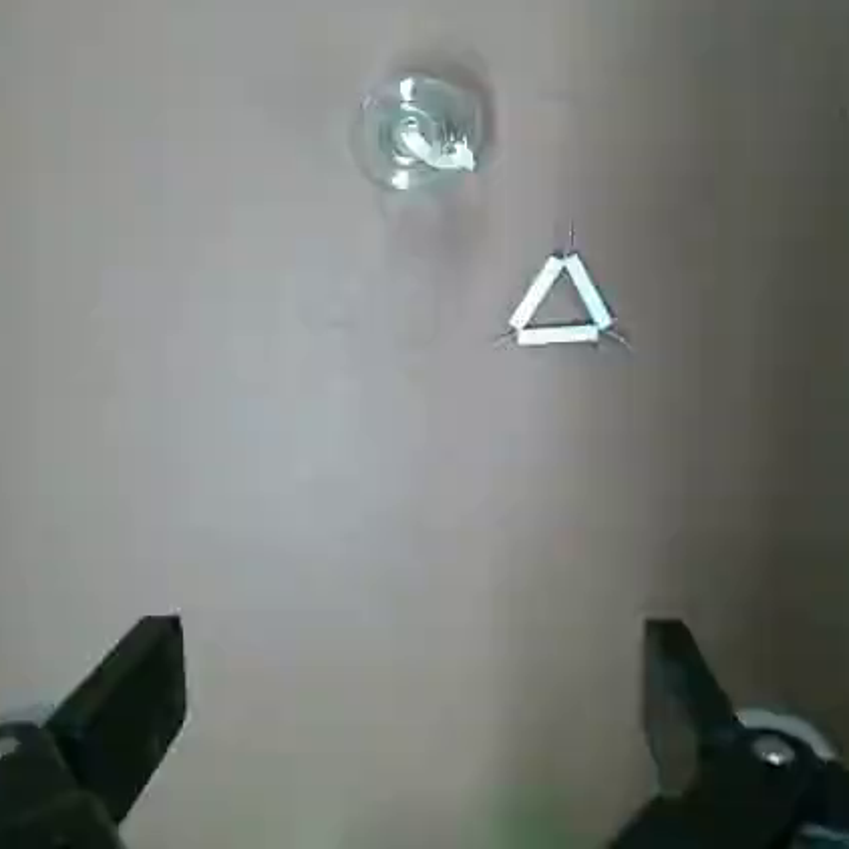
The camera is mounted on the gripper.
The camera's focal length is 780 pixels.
Aligning the fingers with the triangle at pixel (570, 264), as seen in the wrist camera, takes a vertical move of 8 centimetres up.
Relative to the gripper, the triangle at pixel (570, 264) is on the right.
The along-axis distance from the fingertips to the triangle at pixel (570, 264) works out to 40 centimetres.
